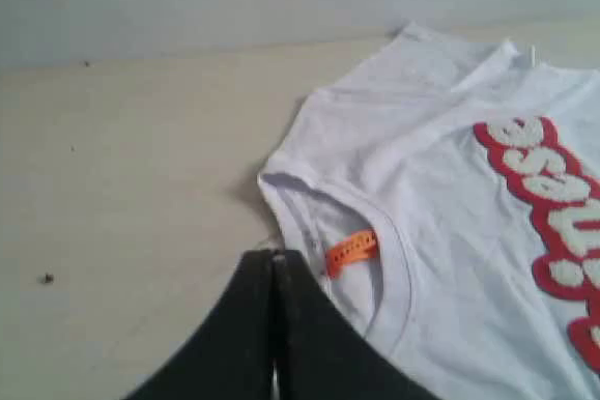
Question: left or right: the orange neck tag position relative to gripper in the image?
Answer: Right.

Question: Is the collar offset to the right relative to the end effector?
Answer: Yes.

